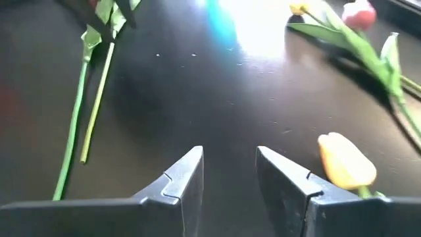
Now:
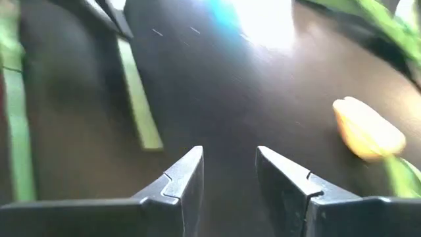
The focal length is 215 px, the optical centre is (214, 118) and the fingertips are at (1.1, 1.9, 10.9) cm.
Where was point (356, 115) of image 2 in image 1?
[337, 150]
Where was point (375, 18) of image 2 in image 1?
[361, 54]
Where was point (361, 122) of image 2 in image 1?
[341, 157]
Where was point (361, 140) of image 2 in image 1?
[340, 172]
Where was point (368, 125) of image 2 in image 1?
[347, 160]
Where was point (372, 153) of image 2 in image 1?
[348, 185]
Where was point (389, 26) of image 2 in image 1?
[374, 63]
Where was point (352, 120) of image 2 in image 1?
[334, 154]
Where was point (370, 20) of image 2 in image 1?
[357, 55]
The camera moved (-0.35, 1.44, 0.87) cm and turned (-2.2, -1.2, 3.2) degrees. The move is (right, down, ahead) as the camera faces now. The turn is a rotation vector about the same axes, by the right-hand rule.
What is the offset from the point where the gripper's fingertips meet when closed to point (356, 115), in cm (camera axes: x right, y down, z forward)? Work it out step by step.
Same point in image 1: (337, 150)
Lens distortion: small
Without the rotation = (337, 150) rotated by (2.2, 1.2, -3.2) degrees = (344, 135)
Shift in y = 135 - 115 = 20 px
Pixels from centre = 135 - 118 = 17 px
Depth = (focal length * move down - pixels from centre * move ahead) / shift = (215 * 1.44 - 17 * 0.87) / 20 = (309.6 - 14.79) / 20 = 294.81 / 20 = 14.7 cm
Right of the camera = (x - centre x) * depth / focal length = (356 - 214) * 14.7 / 215 = 9.7 cm
Down from the camera = (y - centre y) * depth / focal length = (115 - 118) * 14.7 / 215 = -0.2 cm
From the fingertips = (right, down, depth) - fingertips = (9.7, -0.2, 14.7) - (1.1, 1.9, 10.9) = (8.6, -2.1, 3.8) cm
Would closing now pinch that exact spot? no
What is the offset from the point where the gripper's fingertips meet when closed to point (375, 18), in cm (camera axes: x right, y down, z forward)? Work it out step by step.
Same point in image 1: (361, 54)
Lens distortion: small
Without the rotation = (361, 54) rotated by (2.2, 1.2, -3.2) degrees = (366, 35)
Shift in y = 35 - 18 = 17 px
Pixels from centre = 35 - 118 = -83 px
Depth = (focal length * move down - pixels from centre * move ahead) / shift = (215 * 1.44 - (-83) * 0.87) / 17 = (309.6 - (-72.21)) / 17 = 381.81 / 17 = 22.5 cm
Right of the camera: about 17.1 cm
Down from the camera: about -10.5 cm
From the fingertips = (right, down, depth) - fingertips = (17.1, -10.5, 22.5) - (1.1, 1.9, 10.9) = (16.0, -12.4, 11.6) cm
Would closing now pinch that exact spot? no
